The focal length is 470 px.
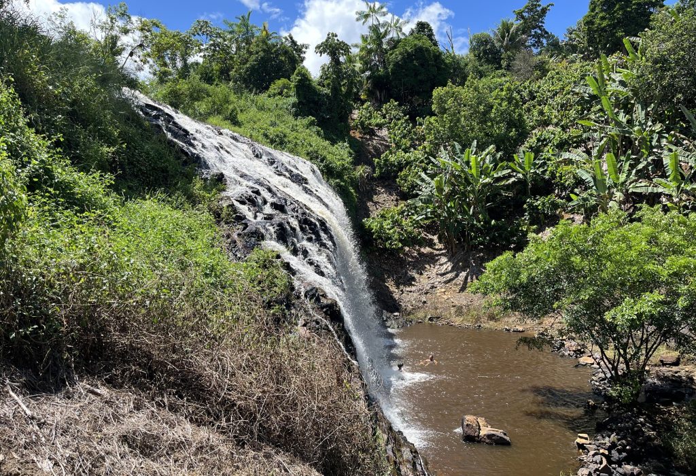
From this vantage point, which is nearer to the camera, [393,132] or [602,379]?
[602,379]

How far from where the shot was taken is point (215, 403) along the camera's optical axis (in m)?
4.84

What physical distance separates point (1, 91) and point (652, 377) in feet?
49.3

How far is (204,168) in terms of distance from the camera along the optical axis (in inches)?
535

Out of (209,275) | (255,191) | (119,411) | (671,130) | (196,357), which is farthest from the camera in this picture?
(671,130)

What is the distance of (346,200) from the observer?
70.3ft

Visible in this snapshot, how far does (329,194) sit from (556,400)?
11021 millimetres

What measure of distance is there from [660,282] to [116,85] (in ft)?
47.2

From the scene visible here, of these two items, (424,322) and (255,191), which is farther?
(424,322)

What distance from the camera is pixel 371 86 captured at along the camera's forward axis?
3431cm

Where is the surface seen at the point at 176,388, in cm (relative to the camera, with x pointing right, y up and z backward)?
(-179, -157, -494)

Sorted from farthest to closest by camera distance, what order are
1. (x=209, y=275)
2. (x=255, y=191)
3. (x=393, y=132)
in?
(x=393, y=132)
(x=255, y=191)
(x=209, y=275)

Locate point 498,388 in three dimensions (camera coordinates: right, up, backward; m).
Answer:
(3.63, -3.63, -11.41)

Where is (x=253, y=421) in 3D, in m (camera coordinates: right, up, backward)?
(-0.97, -1.89, -4.89)

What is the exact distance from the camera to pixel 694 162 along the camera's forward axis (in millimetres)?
14844

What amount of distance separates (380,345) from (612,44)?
29426 millimetres

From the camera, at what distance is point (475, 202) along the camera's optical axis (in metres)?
20.2

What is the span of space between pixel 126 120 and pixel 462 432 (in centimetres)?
1196

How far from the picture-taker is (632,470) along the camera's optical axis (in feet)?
25.0

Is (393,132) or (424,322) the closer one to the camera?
(424,322)

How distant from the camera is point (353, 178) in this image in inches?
928

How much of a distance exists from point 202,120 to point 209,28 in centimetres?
1772

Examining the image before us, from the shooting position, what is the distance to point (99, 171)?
10070 millimetres
